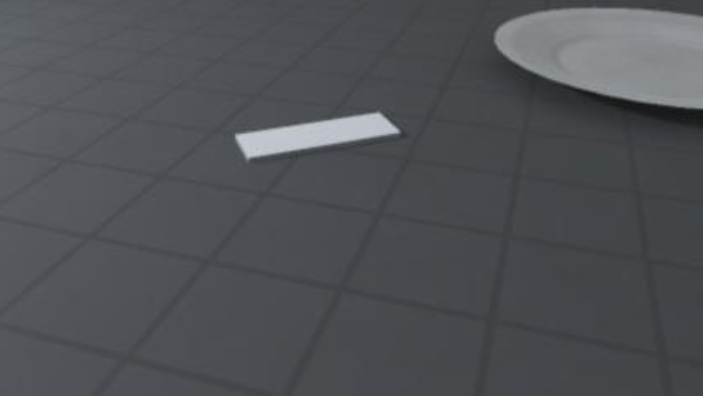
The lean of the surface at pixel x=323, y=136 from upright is 89°.
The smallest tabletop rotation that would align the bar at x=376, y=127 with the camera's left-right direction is 22°.
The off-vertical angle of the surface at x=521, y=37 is 77°.
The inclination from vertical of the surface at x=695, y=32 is 75°.
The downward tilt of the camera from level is 31°.
